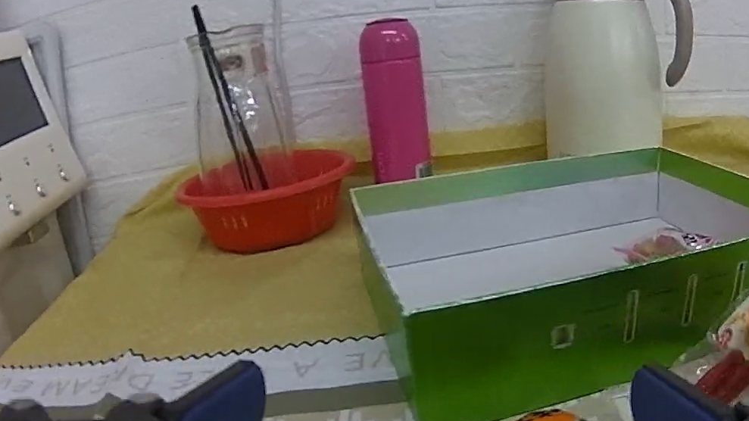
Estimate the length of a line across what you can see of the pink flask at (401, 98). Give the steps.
Actual span: about 6.3 cm
Opposite edges: (365, 103), (425, 95)
Span in the image = sqrt((425 - 365)^2 + (103 - 95)^2) = 61 px
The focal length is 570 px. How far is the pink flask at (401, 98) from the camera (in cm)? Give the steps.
Depth = focal length * actual span / span in the image = 570 * 6.3 / 61 = 58.9 cm
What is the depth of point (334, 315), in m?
0.384
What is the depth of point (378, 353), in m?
0.334
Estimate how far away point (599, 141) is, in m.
0.572
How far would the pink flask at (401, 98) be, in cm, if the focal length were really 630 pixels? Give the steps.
Depth = focal length * actual span / span in the image = 630 * 6.3 / 61 = 65.1 cm
